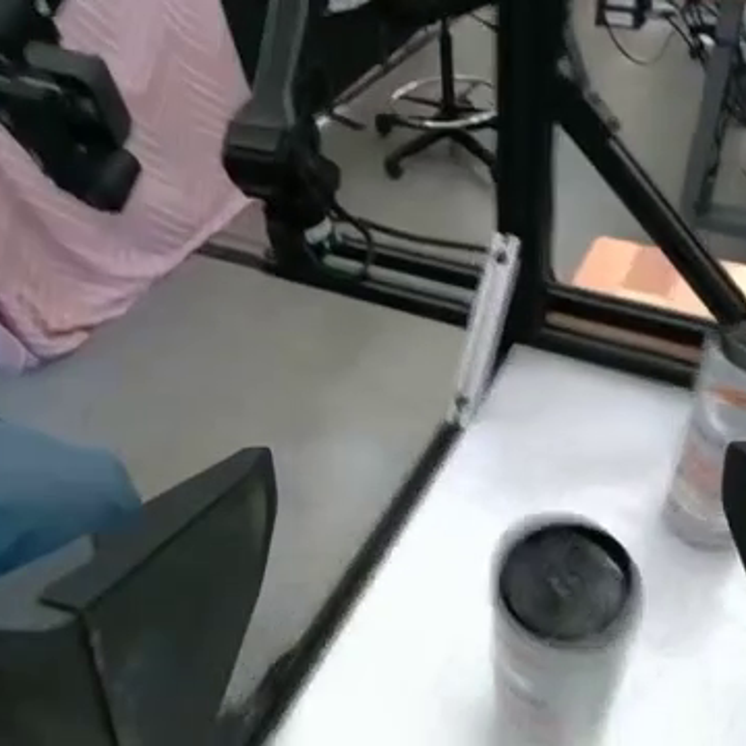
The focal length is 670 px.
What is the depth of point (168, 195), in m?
2.027
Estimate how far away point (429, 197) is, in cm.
223.1
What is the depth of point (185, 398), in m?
1.717
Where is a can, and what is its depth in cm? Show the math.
Position in the image: (568, 589)
Edges: (496, 630), (635, 630)
Size in pixels = 635 - 496 = 139 px
Physical size: about 5.3 cm
Distance = focal length * physical size / size in pixels = 670 * 5.3 / 139 = 25.5 cm
